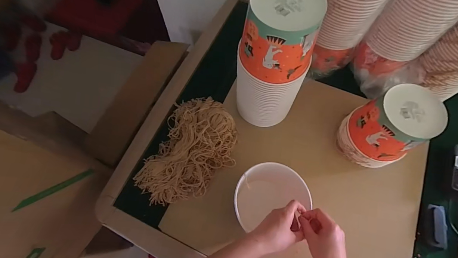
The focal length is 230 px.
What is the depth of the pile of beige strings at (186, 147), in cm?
63.8
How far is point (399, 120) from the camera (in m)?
0.505
